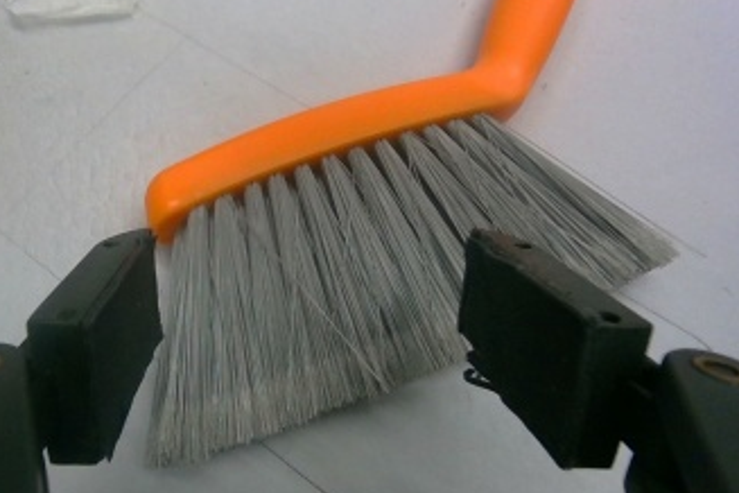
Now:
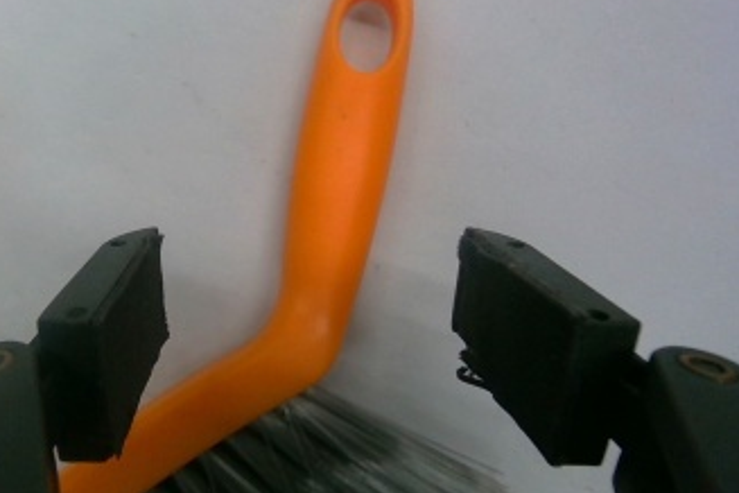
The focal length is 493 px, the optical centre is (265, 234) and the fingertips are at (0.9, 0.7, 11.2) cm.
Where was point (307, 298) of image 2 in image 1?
[506, 54]
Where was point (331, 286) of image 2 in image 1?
[523, 53]
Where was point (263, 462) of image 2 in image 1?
[463, 165]
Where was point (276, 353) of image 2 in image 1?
[480, 79]
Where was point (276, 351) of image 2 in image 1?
[481, 77]
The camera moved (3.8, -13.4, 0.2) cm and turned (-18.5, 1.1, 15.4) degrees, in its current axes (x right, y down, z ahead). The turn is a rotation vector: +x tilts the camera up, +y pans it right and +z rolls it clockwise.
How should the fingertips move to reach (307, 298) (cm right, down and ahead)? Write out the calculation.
Match in image 1: (506, 54)
Lens distortion: small
Corrected for the turn = (506, 54) rotated by (18.5, -1.1, -15.4) degrees = (455, -230)
Shift in y = -230 - 298 = -528 px
Pixels from centre = -230 - 234 = -464 px
Depth = (focal length · move down - pixels from centre · move ahead) / shift = (493 · (-13.4) - (-464) · 0.2) / (-528) = (-6606.2 - (-92.8)) / (-528) = -6513.4 / (-528) = 12.3 cm
Right of the camera = (x - centre x) · depth / focal length = (307 - 265) · 12.3 / 493 = 1.0 cm
Down from the camera = (y - centre y) · depth / focal length = (298 - 234) · 12.3 / 493 = 1.6 cm
From the fingertips = (right, down, depth) - fingertips = (1.0, 1.6, 12.3) - (0.9, 0.7, 11.2) = (0.1, 0.9, 1.1) cm
If I closed now, would that point be between the fingertips? maybe
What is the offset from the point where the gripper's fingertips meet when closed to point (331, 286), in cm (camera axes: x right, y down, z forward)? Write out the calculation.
Match in image 1: (523, 53)
Lens distortion: small
Corrected for the turn = (523, 53) rotated by (18.5, -1.1, -15.4) degrees = (475, -238)
Shift in y = -238 - 286 = -524 px
Pixels from centre = -238 - 234 = -472 px
Depth = (focal length · move down - pixels from centre · move ahead) / shift = (493 · (-13.4) - (-472) · 0.2) / (-524) = (-6606.2 - (-94.4)) / (-524) = -6511.8 / (-524) = 12.4 cm
Right of the camera = (x - centre x) · depth / focal length = (331 - 265) · 12.4 / 493 = 1.7 cm
Down from the camera = (y - centre y) · depth / focal length = (286 - 234) · 12.4 / 493 = 1.3 cm
From the fingertips = (right, down, depth) - fingertips = (1.7, 1.3, 12.4) - (0.9, 0.7, 11.2) = (0.8, 0.6, 1.2) cm
If I closed now, would that point be between the fingertips? maybe
